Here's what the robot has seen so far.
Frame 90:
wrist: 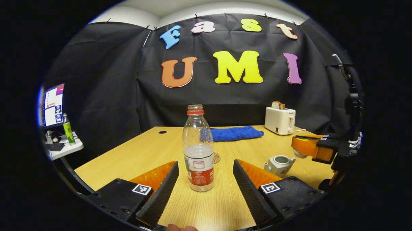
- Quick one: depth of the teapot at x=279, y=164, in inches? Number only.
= 6.5
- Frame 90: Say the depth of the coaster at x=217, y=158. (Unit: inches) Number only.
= 12.3
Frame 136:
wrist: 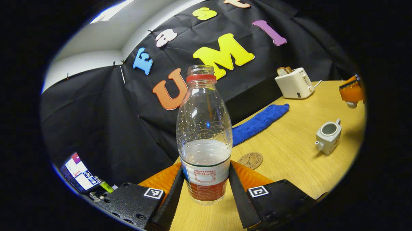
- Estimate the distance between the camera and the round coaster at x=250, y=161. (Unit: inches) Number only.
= 10.5
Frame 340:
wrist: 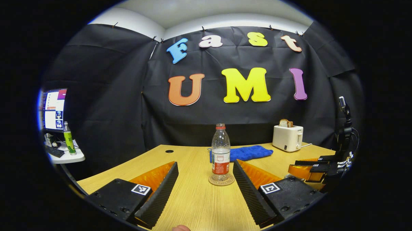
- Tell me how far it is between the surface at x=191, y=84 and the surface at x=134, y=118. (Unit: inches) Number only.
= 20.4
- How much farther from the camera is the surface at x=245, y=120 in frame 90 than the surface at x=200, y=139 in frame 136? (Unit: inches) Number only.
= 22.9
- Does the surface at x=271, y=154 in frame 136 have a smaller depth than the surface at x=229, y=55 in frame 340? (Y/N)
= Y
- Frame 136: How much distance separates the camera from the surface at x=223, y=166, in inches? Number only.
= 3.7
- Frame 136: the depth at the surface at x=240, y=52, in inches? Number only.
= 20.5
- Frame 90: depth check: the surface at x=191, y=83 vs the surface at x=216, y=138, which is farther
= surface at x=191, y=83
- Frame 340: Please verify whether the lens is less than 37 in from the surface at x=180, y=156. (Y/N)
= Y
